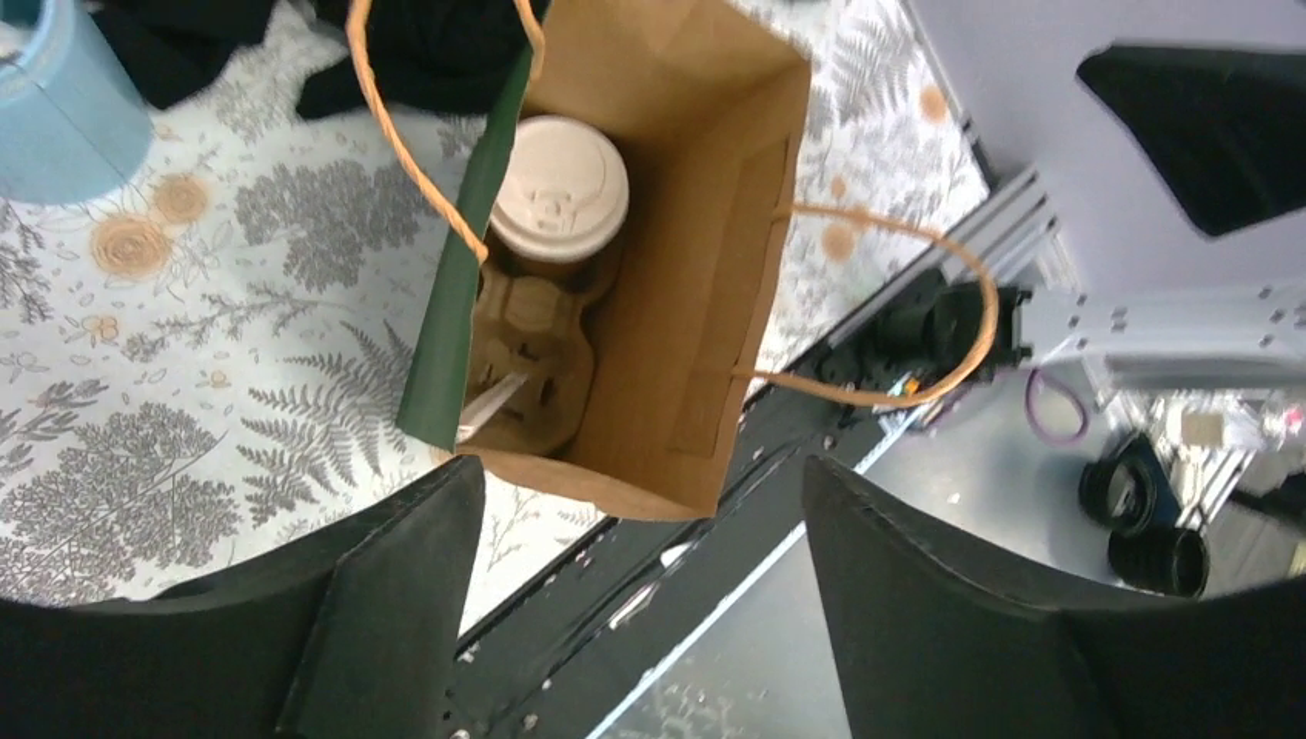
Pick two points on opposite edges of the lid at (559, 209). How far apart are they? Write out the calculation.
True size ≈ 9.1 cm
Endpoints: (544, 262), (585, 123)
Size in pixels = √((585 − 544)² + (262 − 123)²) = 145 px
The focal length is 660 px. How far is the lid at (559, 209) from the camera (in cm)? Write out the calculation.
Depth = focal length × true size / size in pixels = 660 × 9.1 / 145 = 41.4 cm
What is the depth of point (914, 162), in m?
0.70
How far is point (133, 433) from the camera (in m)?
0.40
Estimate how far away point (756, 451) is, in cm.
59.9
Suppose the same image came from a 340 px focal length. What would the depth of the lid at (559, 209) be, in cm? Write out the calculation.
Depth = focal length × true size / size in pixels = 340 × 9.1 / 145 = 21.3 cm
